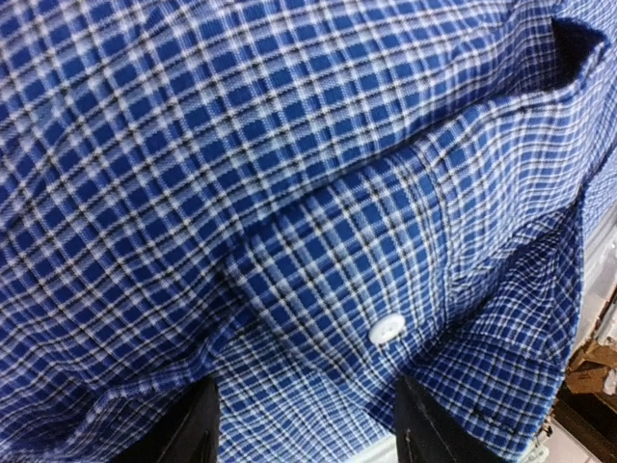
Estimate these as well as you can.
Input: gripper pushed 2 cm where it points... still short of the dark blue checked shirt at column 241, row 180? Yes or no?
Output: No.
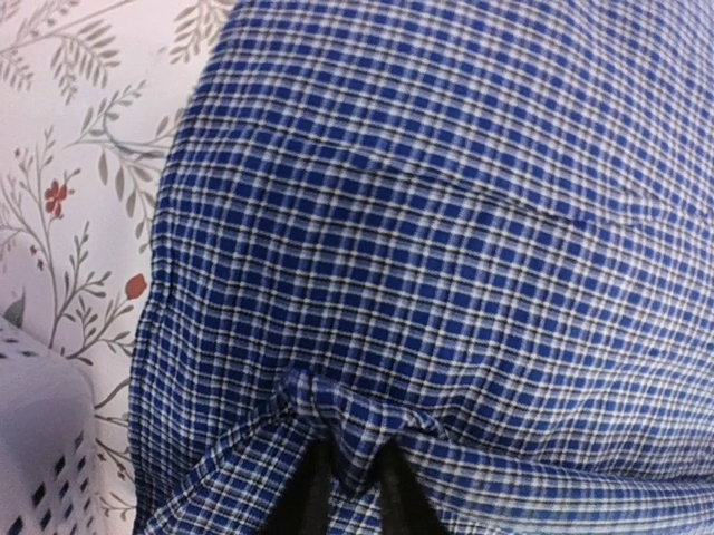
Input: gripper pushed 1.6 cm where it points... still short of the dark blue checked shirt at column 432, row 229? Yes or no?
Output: Yes.
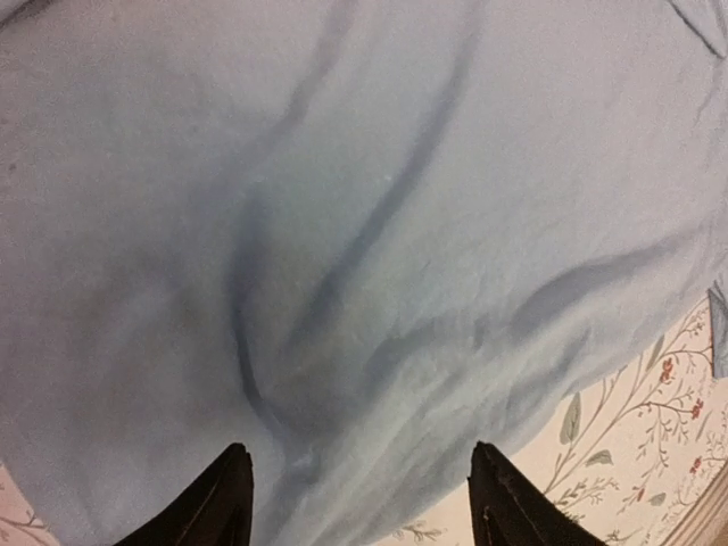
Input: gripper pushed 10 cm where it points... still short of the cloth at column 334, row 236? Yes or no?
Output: No.
